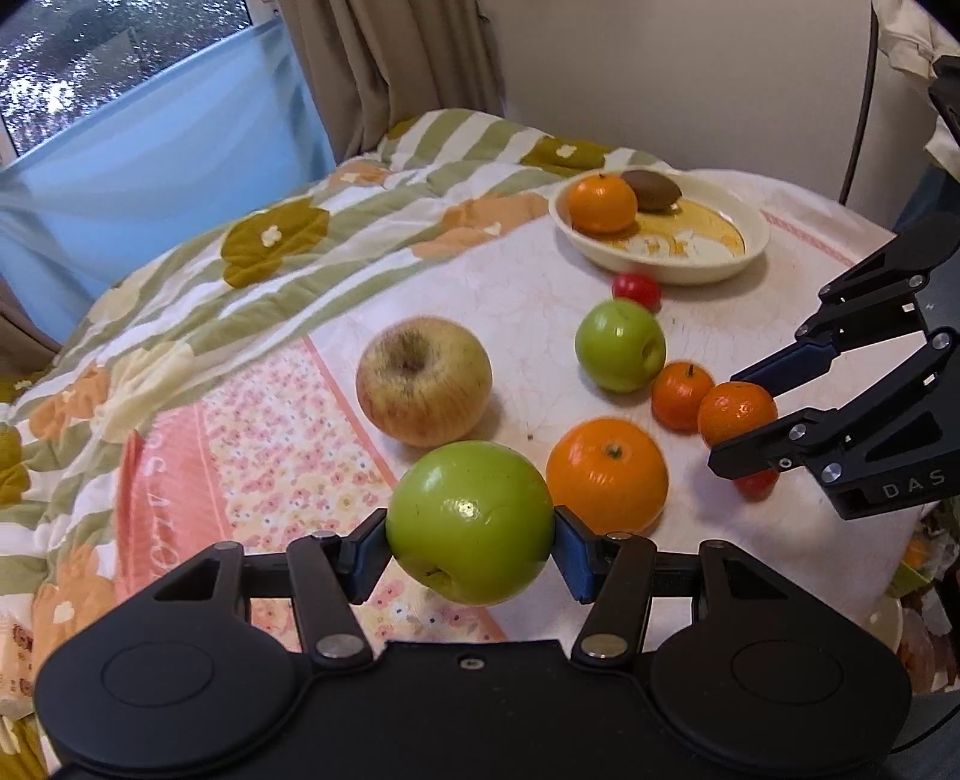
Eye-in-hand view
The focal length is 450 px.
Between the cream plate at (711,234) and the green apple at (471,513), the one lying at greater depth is the cream plate.
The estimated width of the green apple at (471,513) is 5.1cm.
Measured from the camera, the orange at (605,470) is 18.3cm away.
